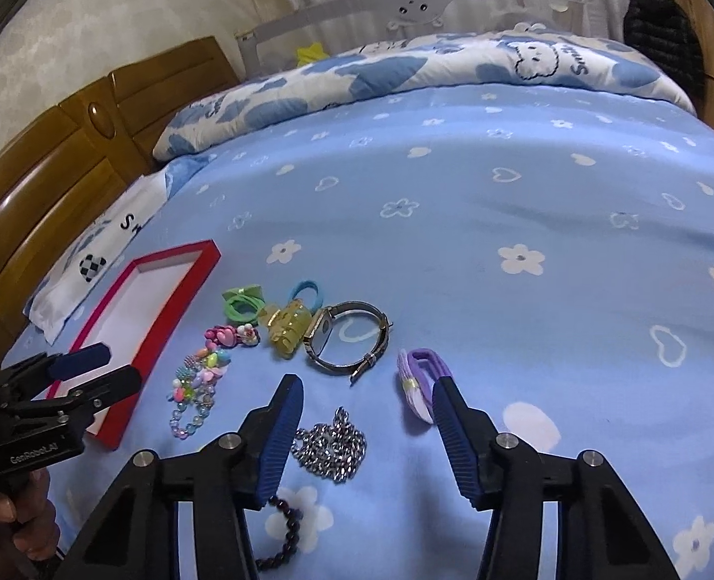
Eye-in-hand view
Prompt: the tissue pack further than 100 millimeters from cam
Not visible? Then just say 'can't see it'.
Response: can't see it

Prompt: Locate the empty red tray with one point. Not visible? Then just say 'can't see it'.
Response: (159, 319)

